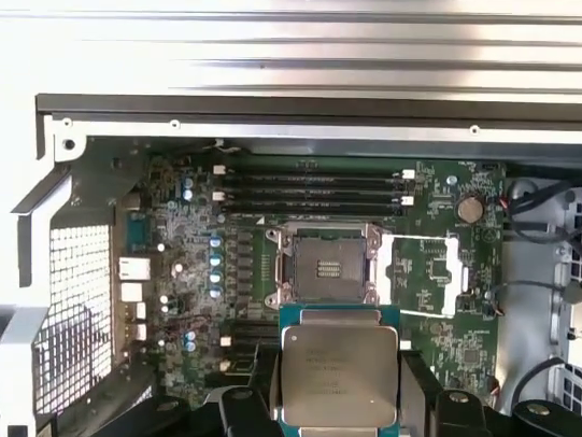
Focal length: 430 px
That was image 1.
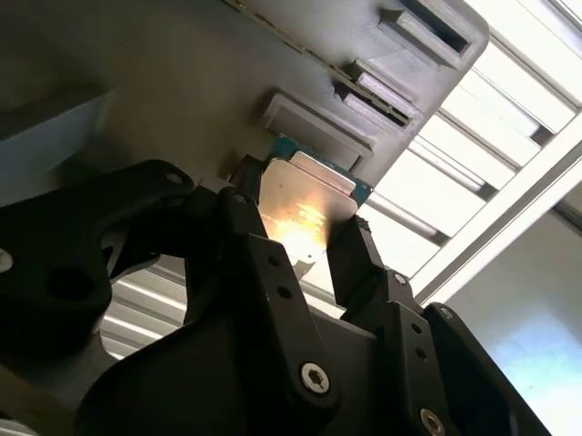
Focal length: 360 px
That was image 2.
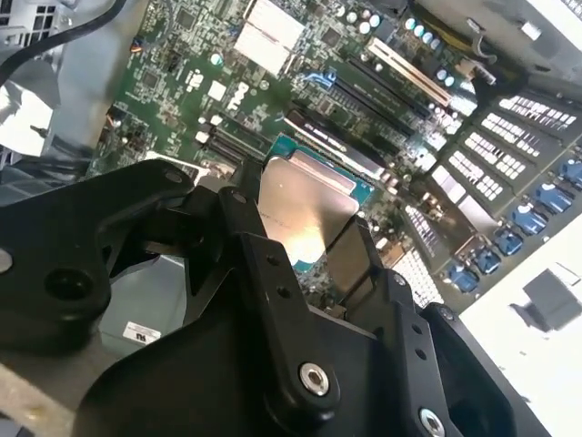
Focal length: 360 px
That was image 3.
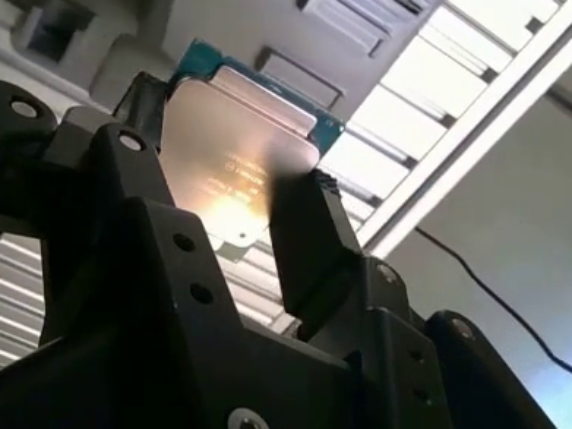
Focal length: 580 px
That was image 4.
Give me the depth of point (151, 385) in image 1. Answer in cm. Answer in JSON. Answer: {"estimate_cm": 34.6}
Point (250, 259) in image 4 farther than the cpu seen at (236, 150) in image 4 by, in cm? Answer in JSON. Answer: {"estimate_cm": 32.9}
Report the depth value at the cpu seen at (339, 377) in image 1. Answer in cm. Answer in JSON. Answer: {"estimate_cm": 15.5}
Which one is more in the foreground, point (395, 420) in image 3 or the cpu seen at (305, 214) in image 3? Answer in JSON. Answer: {"estimate": "point (395, 420) in image 3"}
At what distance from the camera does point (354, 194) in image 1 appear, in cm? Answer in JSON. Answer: {"estimate_cm": 34.5}
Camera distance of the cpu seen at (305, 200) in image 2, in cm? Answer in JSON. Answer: {"estimate_cm": 14.3}
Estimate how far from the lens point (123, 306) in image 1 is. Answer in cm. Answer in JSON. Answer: {"estimate_cm": 33.2}
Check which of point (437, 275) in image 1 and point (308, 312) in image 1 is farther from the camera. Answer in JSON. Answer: {"estimate": "point (437, 275) in image 1"}
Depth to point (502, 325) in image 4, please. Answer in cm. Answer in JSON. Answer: {"estimate_cm": 177.1}
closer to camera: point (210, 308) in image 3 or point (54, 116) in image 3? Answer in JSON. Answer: {"estimate": "point (210, 308) in image 3"}
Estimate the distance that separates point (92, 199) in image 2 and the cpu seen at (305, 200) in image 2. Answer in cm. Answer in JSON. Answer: {"estimate_cm": 8.0}
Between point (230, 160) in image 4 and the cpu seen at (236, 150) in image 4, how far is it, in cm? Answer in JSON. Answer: {"estimate_cm": 0.3}
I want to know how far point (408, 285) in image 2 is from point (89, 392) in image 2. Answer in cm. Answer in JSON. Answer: {"estimate_cm": 9.6}
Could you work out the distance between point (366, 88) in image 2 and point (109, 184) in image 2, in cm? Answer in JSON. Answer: {"estimate_cm": 11.1}
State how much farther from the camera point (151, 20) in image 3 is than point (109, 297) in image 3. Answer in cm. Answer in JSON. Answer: {"estimate_cm": 22.4}
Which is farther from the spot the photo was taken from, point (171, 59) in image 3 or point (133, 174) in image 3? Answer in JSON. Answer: {"estimate": "point (171, 59) in image 3"}
